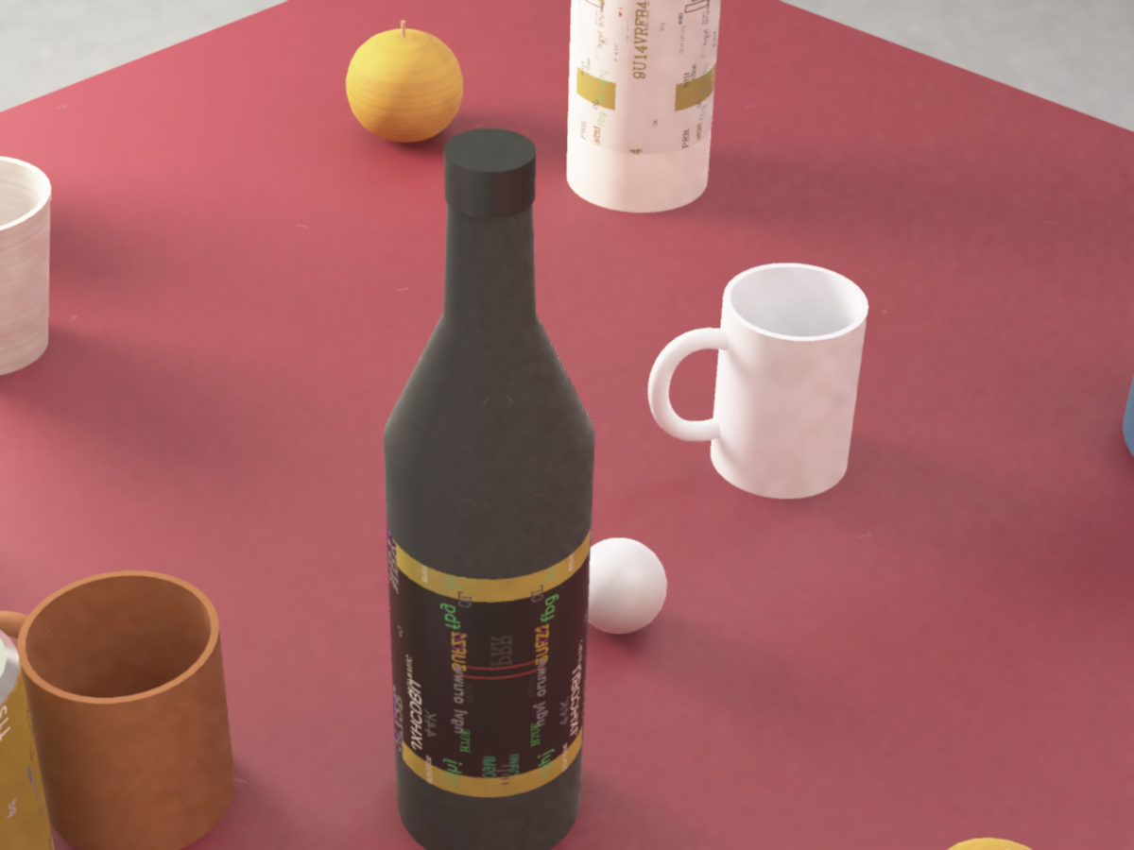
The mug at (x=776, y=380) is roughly 10 cm across.
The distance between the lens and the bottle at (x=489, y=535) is 70 cm.
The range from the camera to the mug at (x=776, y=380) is 96 cm.
